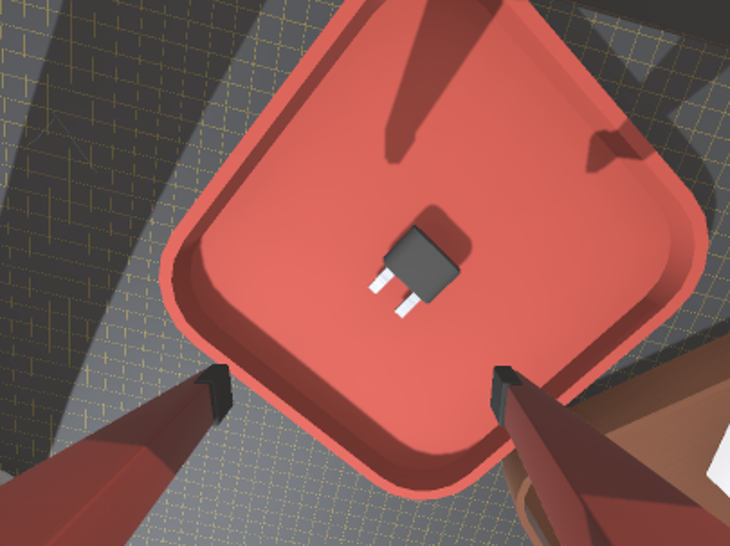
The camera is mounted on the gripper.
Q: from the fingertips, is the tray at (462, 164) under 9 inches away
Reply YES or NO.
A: YES
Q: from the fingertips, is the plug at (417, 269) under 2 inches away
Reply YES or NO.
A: NO
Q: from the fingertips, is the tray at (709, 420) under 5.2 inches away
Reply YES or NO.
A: NO
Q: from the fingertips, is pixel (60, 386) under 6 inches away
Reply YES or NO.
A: NO
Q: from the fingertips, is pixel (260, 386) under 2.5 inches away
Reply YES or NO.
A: NO
